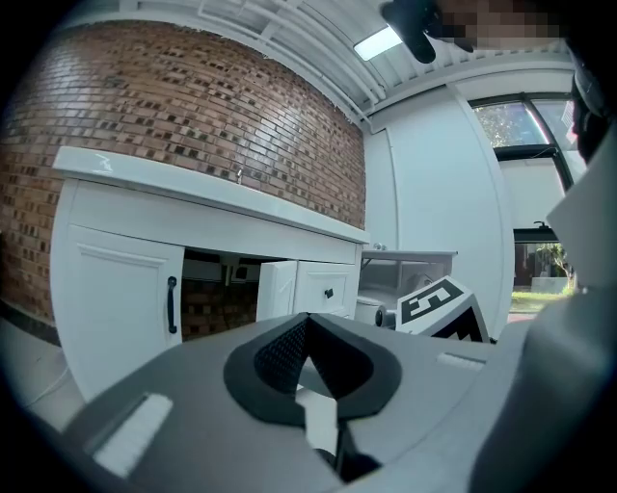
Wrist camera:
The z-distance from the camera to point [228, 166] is 715 mm.
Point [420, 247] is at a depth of 1156 mm.
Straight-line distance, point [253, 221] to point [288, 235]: 107 mm.
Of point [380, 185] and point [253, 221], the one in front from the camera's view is point [253, 221].
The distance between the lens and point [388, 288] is 1263 mm.
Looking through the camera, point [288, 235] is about 404 mm away.
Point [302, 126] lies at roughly 1065 mm from the camera.
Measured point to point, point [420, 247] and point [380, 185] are 853 mm apart.
